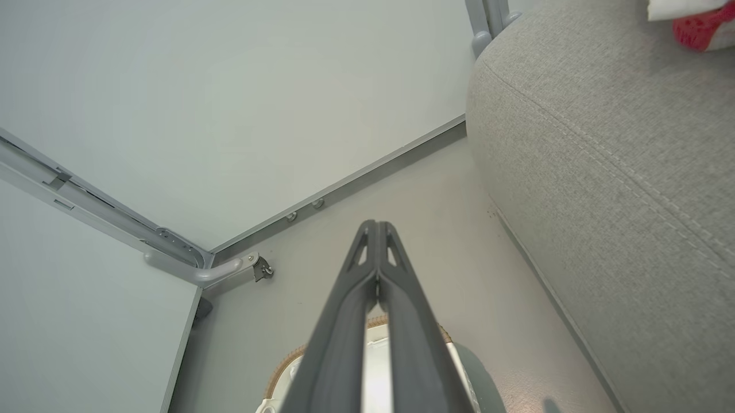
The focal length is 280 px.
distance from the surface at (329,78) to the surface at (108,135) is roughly 522 millimetres
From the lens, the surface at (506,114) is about 299 millimetres away.
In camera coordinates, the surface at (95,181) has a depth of 699 millimetres.
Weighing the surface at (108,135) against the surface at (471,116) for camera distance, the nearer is the surface at (471,116).
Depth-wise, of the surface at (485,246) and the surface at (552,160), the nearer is the surface at (552,160).
